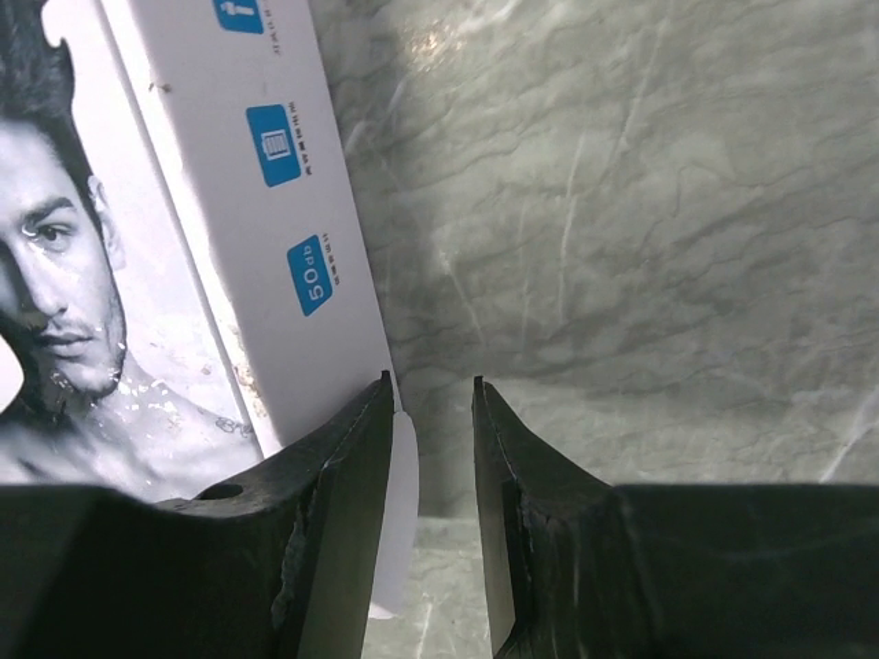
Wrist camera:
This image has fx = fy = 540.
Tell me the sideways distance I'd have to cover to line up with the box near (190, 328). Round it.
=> In the left-right direction, the box near (190, 328) is displaced from the claw by 5 cm to the left.
